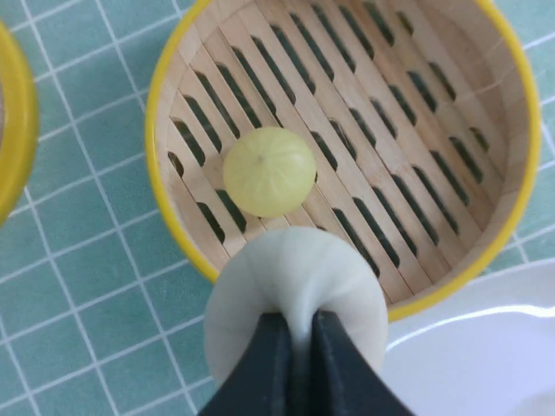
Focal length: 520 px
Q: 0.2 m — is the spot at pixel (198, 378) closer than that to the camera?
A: no
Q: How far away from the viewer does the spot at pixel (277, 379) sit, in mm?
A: about 88 mm
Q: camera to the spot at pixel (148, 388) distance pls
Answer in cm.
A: about 33.5 cm
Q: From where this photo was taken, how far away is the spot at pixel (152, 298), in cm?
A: about 33.9 cm
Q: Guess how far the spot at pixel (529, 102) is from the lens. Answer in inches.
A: about 10.6 in
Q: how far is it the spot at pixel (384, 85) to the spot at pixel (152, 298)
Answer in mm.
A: about 198 mm
